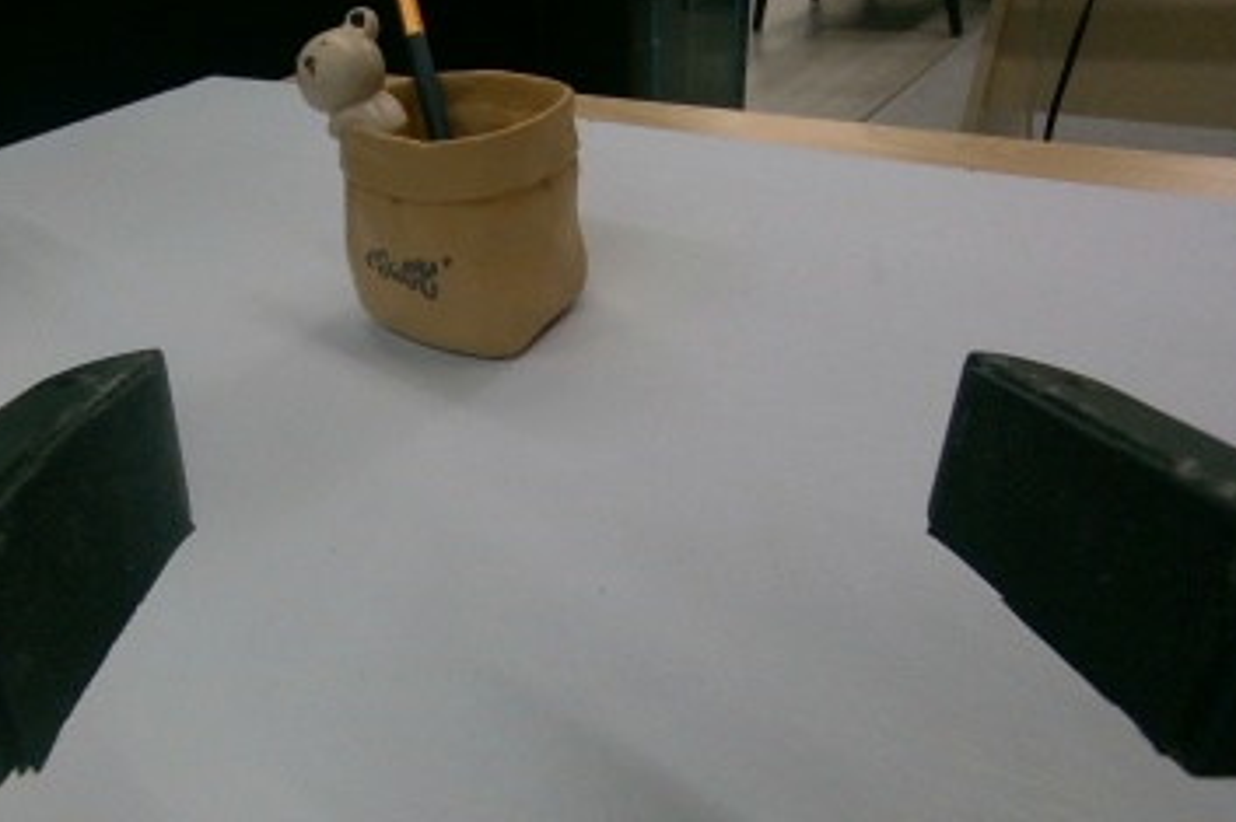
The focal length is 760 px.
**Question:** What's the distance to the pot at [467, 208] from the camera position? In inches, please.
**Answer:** The depth is 8.9 in.

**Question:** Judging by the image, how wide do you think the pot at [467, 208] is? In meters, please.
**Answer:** Around 0.076 m, I'd say.

